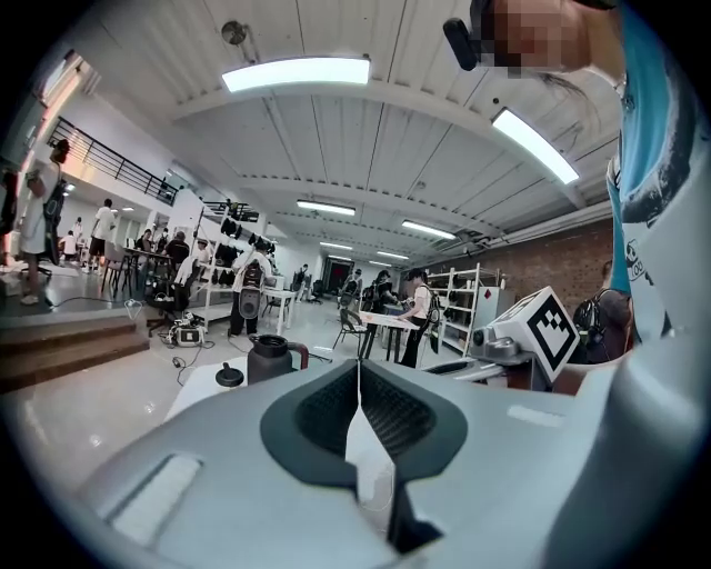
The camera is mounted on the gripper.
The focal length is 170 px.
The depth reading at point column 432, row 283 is 4.78 m.
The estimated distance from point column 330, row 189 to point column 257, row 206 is 2.12 m.
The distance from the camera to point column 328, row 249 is 4.89 m.
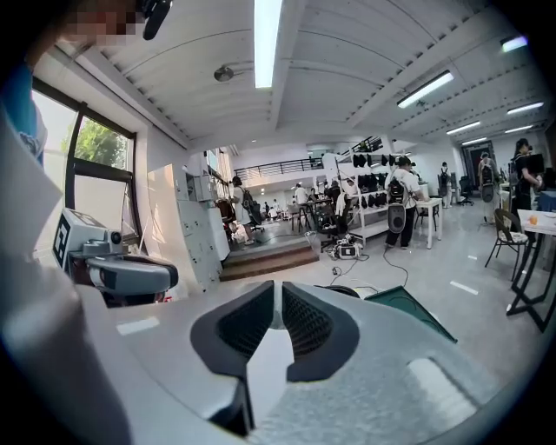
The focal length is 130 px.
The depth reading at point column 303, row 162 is 4.59 m.
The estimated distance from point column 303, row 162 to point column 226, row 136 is 3.02 m.
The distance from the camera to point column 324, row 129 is 2.62 m.
